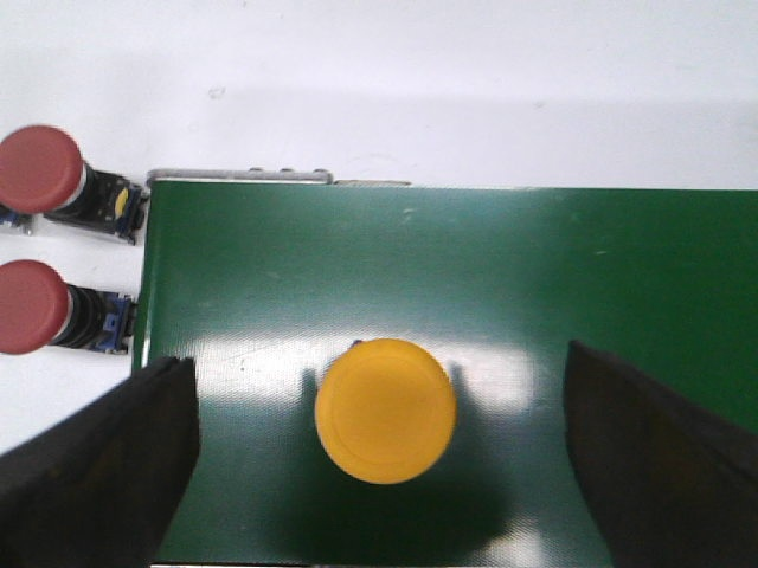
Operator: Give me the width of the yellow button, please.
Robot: 3.7 cm.
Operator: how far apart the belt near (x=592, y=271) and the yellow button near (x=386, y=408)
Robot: 12.7 cm.
